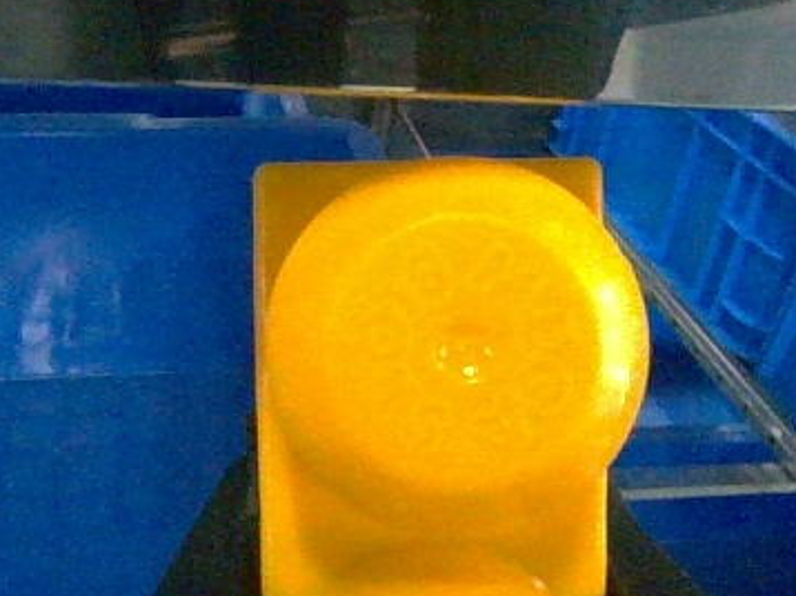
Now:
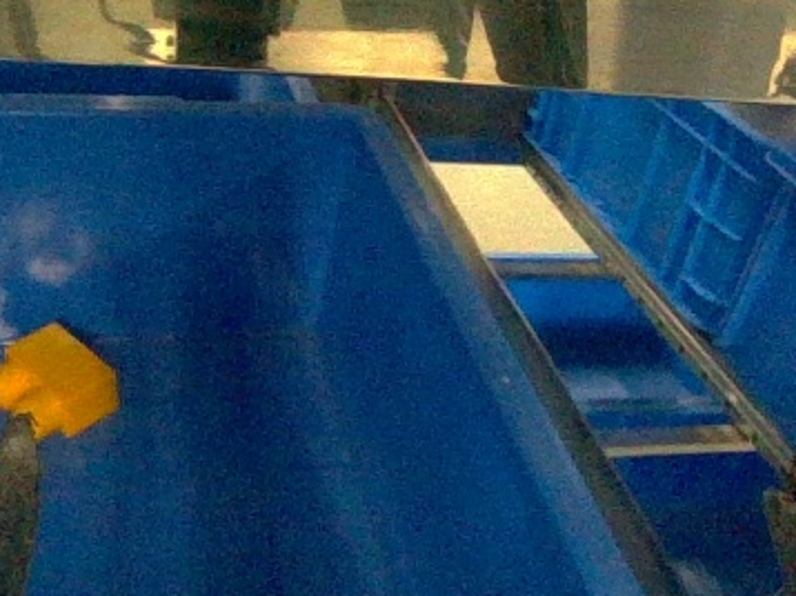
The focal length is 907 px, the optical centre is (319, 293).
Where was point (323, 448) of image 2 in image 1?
hidden
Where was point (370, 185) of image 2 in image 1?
hidden
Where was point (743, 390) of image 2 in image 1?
[789, 424]
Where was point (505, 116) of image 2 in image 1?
[529, 128]
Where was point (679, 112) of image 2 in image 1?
[714, 121]
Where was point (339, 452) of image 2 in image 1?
hidden
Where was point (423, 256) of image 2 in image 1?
hidden
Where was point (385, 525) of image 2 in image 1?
hidden
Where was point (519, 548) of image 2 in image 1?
out of view
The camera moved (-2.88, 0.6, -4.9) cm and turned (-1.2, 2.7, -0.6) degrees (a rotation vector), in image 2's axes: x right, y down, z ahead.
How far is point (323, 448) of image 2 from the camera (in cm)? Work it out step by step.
In image 1: hidden, so can't triangulate
Depth ≈ 55.2 cm
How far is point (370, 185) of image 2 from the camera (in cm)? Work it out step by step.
In image 1: hidden, so can't triangulate
Depth ≈ 51.2 cm
